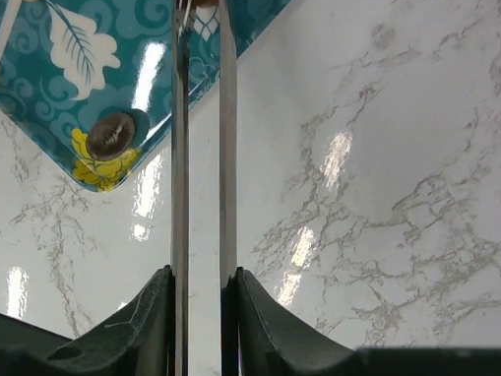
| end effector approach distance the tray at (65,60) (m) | 0.16 |
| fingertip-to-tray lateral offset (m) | left: 0.09 |
